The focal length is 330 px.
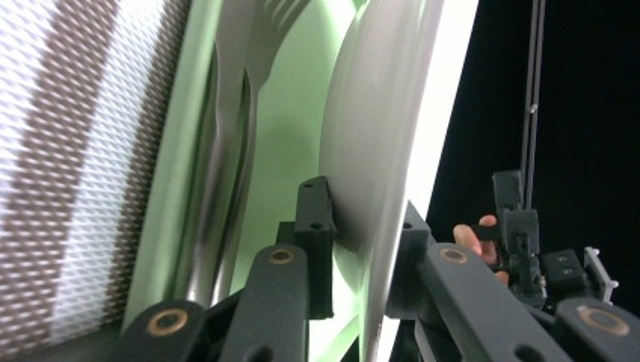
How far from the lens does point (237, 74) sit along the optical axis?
4.22 inches

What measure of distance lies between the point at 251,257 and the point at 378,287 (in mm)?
75

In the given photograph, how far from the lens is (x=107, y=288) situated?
0.076 metres

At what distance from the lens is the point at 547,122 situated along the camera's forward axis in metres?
1.077

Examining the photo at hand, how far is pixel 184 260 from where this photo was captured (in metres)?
0.090

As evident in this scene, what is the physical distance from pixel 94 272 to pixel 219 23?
0.073 meters

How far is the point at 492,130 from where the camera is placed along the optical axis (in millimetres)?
1114

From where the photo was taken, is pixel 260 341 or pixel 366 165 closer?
pixel 260 341

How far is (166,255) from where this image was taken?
0.278 ft

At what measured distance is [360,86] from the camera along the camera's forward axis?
80 mm

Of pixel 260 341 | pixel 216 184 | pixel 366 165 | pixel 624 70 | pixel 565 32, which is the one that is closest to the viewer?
pixel 260 341

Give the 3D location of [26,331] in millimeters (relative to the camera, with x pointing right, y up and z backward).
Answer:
(-54, -28, -60)

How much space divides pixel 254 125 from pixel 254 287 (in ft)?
0.237

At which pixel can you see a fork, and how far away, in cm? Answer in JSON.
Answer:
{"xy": [233, 151], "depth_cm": 11.1}

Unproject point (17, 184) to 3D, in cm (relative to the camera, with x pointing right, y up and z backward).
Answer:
(-5.3, -0.1, -5.7)

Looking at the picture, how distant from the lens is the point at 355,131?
0.271 feet

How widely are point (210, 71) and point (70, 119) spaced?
4.1 cm

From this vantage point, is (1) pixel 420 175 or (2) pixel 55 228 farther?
(1) pixel 420 175
